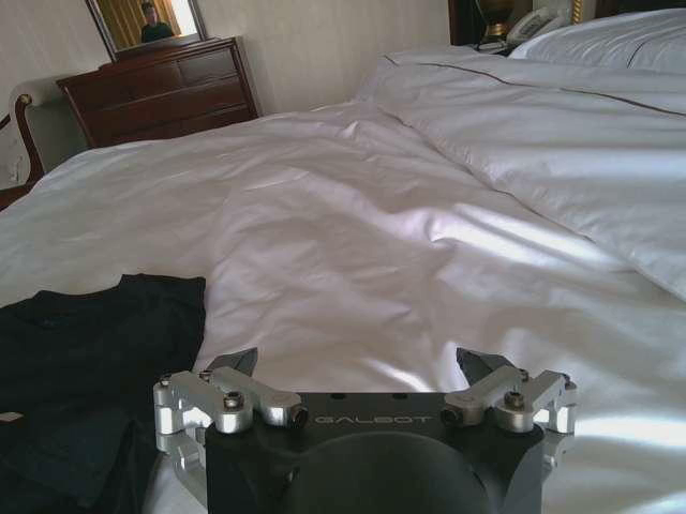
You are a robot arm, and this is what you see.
[request] Who is nearer to the camera, the spot at (415, 134) or the spot at (34, 284)? Tell me briefly.
[reply] The spot at (34, 284).
[request] Estimate the true distance between the spot at (563, 206) and the spot at (92, 405). Answer in a sentence.
[reply] It's about 51.6 cm.
[request] Between the spot at (306, 266) and the spot at (92, 405), which is further from where the shot was taken? Tell me briefly.
[reply] The spot at (306, 266), I'd say.
[request] how far is the spot at (415, 134) from the spot at (20, 170) in real life
Tell me briefly.
[reply] Roughly 280.4 cm.
[request] How much distance separates the camera from the spot at (444, 161)? Answer in a sentence.
[reply] The camera is 76.7 cm from the spot at (444, 161).
